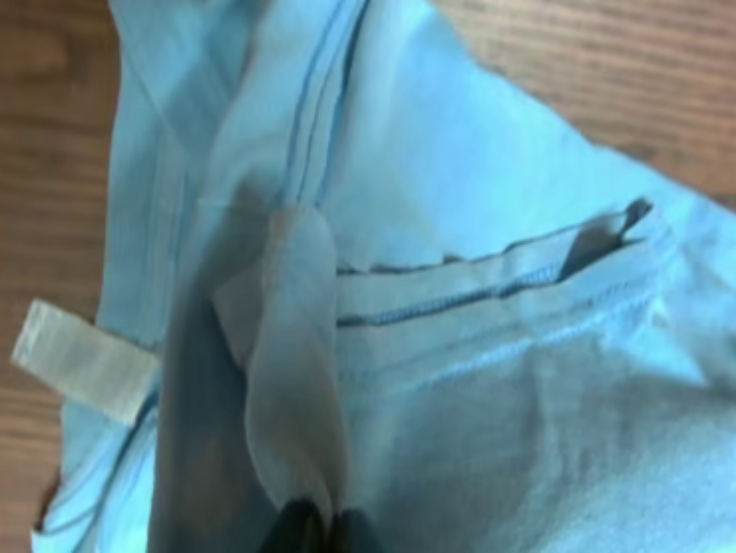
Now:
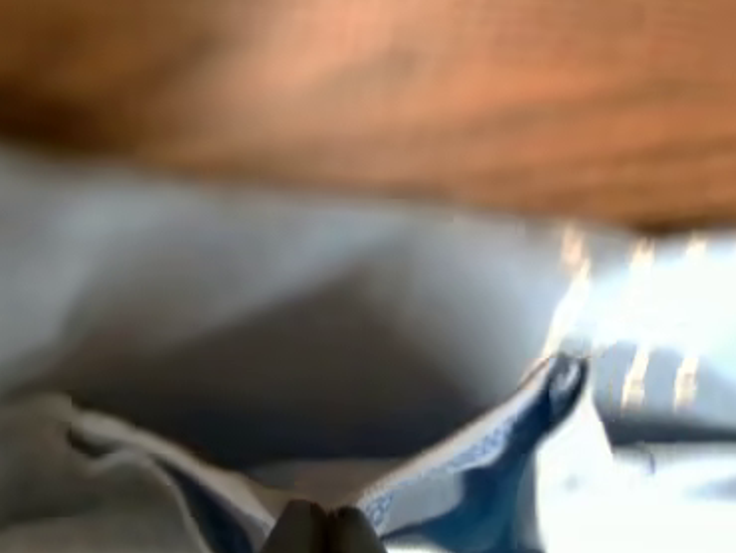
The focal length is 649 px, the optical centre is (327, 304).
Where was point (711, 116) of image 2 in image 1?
out of view
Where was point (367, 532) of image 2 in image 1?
on the gripper
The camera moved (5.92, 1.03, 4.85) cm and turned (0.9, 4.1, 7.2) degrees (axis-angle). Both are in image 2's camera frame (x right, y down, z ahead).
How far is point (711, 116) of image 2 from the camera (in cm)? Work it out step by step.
Match in image 1: out of view, so can't triangulate
Depth ≈ 19.1 cm
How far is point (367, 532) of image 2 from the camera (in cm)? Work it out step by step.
Match in image 1: it moves with the camera, so can't triangulate
Depth ≈ 8.2 cm
